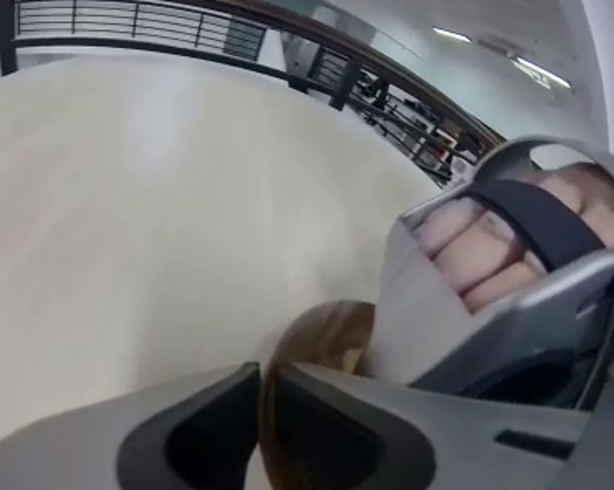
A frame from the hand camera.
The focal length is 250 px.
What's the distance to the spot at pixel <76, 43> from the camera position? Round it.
48 cm.
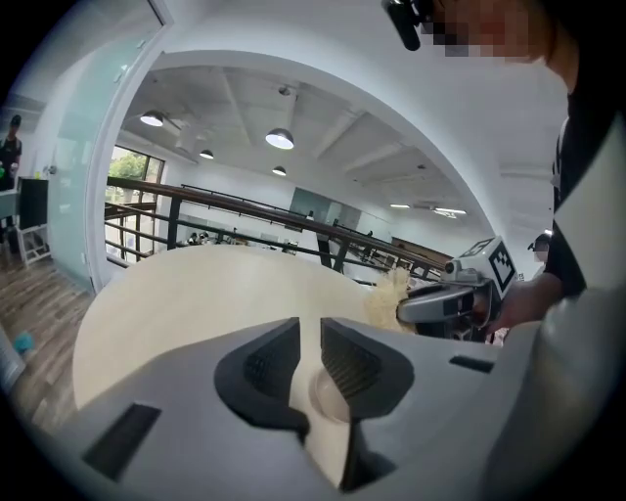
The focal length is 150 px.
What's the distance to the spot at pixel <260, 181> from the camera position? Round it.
563 cm.
